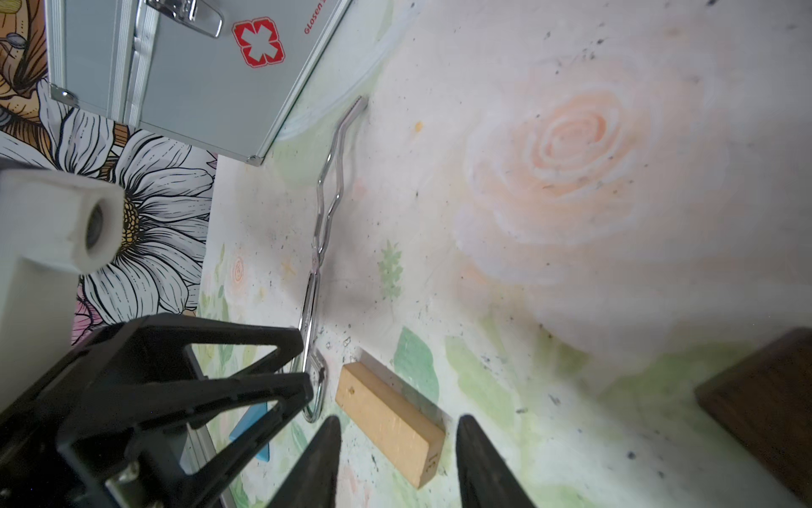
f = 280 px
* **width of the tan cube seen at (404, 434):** 30 millimeters
